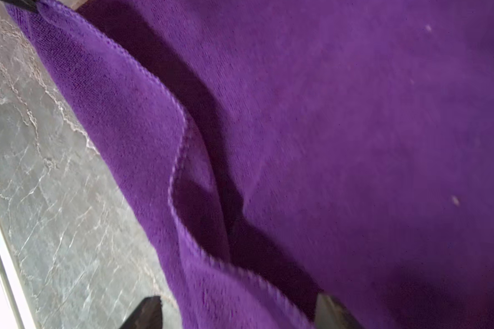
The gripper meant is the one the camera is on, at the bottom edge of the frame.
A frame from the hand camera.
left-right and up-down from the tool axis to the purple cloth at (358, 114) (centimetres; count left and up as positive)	[-5, 5]
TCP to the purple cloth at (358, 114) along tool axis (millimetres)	58
